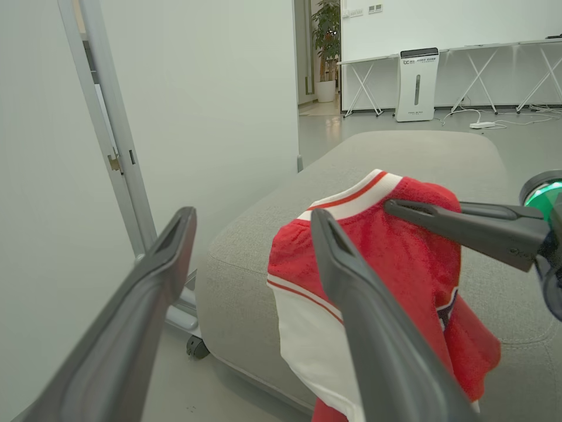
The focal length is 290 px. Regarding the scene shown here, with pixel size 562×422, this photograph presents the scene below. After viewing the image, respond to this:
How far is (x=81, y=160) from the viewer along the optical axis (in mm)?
522

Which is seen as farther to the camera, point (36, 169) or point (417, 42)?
point (417, 42)

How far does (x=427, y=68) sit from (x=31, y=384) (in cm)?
327.9

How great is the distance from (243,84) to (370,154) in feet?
1.52

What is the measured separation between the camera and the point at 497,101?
2745mm

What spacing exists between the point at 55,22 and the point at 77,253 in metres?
0.43

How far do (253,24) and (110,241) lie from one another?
2.716ft

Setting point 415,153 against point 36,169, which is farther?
point 415,153

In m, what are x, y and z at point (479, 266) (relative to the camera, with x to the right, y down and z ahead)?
(0.253, 0.071, 0.397)

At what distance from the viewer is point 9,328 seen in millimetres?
442

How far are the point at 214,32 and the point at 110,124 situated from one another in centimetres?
42.5

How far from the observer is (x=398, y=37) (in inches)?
120.39

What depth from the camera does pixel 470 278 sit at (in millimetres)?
382

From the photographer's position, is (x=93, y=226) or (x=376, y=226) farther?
(x=93, y=226)

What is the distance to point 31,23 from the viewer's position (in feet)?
1.34

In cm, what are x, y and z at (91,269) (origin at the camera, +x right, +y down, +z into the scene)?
(-40.1, 12.6, 56.8)

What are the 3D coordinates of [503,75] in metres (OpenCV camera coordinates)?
(1.929, -1.181, 2.638)

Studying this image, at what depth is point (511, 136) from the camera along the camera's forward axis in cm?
210.6

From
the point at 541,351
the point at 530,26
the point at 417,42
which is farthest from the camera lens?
the point at 417,42

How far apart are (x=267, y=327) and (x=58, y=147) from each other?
487 millimetres

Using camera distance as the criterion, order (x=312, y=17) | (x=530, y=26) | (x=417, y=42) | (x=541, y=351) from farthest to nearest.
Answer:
(x=312, y=17) > (x=417, y=42) > (x=530, y=26) > (x=541, y=351)

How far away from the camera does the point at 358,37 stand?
3285mm

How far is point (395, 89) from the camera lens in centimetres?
332.9
